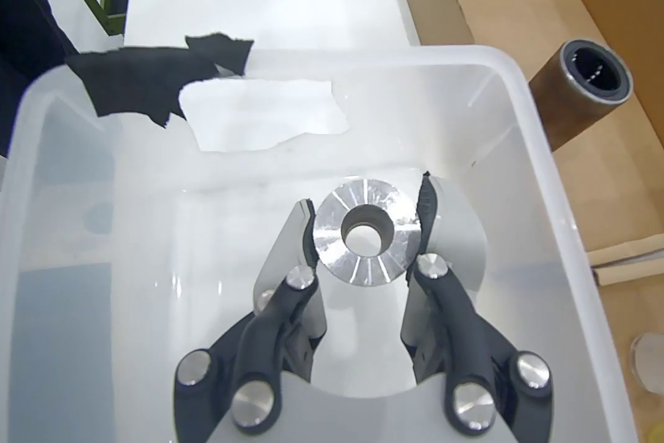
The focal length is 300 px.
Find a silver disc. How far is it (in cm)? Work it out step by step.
Pixel: (337, 251)
Edge pixels: (358, 285), (376, 180)
Apparent size = sqrt((376 - 358)^2 + (285 - 180)^2) = 107 px
Physical size: about 3.9 cm
Depth = focal length * physical size / apparent size = 300 * 3.9 / 107 = 10.9 cm
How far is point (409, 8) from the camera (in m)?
0.26
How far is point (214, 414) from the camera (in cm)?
6.2
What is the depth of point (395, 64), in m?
0.12
